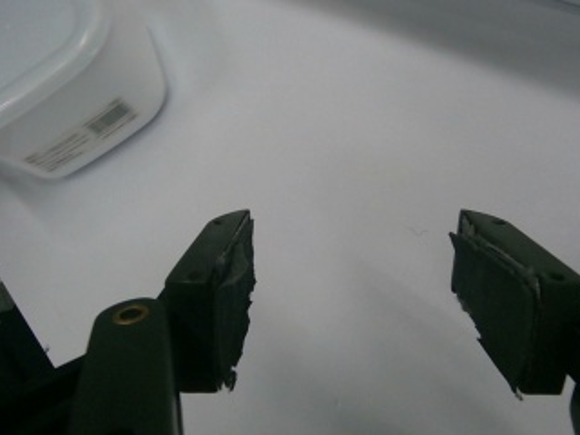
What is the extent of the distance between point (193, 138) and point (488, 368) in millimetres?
193

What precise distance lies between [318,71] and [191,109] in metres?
0.08

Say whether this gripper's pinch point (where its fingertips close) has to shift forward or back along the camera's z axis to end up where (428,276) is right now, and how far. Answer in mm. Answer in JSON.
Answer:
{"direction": "forward", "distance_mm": 50}

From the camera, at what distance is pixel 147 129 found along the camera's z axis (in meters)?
0.26

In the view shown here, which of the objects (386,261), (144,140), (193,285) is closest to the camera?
(193,285)

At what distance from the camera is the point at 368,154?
0.628 ft

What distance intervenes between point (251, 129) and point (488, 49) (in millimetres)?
130

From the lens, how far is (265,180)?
20.9 cm

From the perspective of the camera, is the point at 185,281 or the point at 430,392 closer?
the point at 185,281

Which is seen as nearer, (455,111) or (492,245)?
(492,245)

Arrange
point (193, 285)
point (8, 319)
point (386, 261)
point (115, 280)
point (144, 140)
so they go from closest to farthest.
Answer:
point (193, 285)
point (386, 261)
point (115, 280)
point (144, 140)
point (8, 319)

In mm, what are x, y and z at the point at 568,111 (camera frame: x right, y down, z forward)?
(122, -46, 162)

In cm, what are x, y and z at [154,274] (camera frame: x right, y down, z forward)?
(-7.1, 3.0, 21.5)

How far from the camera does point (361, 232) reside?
179 millimetres

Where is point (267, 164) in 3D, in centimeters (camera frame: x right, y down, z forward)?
(-1.2, -2.9, 21.2)

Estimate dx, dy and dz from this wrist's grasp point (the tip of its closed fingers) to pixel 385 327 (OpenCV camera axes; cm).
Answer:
(2.2, 3.9, 5.0)

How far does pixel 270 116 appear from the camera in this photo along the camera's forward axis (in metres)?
0.22

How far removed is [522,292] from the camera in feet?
0.23

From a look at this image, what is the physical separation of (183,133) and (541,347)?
0.22 metres

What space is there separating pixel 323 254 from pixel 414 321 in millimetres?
50

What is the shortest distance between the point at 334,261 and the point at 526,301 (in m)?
0.11

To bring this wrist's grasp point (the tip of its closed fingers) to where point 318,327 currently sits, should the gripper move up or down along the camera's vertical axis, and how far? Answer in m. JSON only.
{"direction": "down", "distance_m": 0.042}

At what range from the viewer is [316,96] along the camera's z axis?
21.6 centimetres

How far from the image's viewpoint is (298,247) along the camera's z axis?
189mm

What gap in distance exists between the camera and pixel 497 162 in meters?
0.17

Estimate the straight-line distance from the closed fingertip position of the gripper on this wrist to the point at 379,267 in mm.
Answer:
65

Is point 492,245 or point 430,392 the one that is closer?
point 492,245
